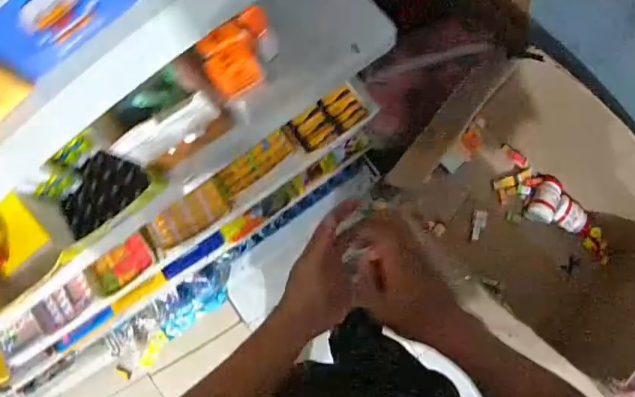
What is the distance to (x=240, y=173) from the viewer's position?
2.483ft

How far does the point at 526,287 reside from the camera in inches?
36.37

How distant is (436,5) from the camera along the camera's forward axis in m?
0.877

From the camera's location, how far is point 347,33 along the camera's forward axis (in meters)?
0.475

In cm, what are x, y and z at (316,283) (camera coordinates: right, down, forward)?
(0.0, 8.7, 46.7)

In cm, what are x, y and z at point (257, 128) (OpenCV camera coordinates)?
(-6.5, -7.7, 49.8)

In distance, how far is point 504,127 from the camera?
935mm

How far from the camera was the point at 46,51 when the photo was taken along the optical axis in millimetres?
209

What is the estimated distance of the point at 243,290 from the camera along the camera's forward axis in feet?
4.238

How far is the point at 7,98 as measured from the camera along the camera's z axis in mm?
215

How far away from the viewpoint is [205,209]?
0.767 m
